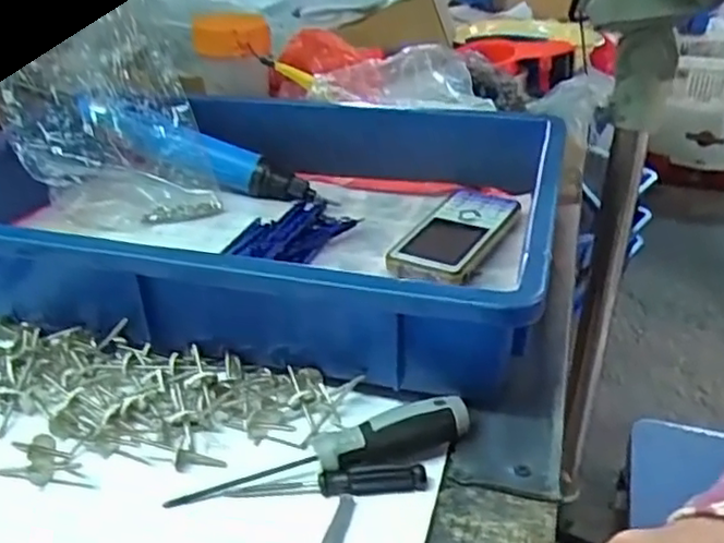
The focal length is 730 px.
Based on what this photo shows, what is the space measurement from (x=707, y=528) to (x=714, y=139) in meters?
2.55

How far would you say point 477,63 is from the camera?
33.70 inches

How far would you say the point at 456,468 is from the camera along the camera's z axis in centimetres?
35.6

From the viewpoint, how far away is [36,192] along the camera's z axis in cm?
58.7

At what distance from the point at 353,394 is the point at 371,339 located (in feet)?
0.11

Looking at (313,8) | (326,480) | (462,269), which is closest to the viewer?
(326,480)

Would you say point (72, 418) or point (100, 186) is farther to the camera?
point (100, 186)

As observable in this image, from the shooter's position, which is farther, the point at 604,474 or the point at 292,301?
the point at 604,474

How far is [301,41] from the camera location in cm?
82.3

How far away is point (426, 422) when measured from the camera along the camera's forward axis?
359mm

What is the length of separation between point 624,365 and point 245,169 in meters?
1.28

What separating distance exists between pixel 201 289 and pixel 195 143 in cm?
27.9

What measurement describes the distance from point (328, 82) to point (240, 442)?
1.319 feet

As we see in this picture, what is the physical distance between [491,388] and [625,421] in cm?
118.5

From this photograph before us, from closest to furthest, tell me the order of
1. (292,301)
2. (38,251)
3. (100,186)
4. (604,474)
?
(292,301), (38,251), (100,186), (604,474)

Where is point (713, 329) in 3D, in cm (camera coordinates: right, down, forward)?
(85.5, 14.2, 178.2)

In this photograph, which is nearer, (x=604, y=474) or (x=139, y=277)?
(x=139, y=277)

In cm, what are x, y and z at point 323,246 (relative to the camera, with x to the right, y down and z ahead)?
(-2.9, -1.8, 54.7)

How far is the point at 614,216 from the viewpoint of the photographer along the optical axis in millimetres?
871

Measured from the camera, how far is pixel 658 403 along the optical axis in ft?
5.10

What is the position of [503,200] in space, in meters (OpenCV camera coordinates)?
(0.111, -0.056, 0.575)

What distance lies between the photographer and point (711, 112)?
2.49 meters

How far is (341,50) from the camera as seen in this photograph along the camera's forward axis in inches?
31.67
